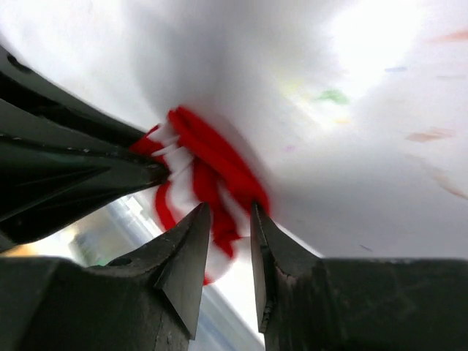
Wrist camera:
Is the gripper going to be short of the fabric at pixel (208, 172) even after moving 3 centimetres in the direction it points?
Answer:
no
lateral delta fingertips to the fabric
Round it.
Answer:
Relative to the jaws, the side-to-side position of the fabric is 1 centimetre to the left.
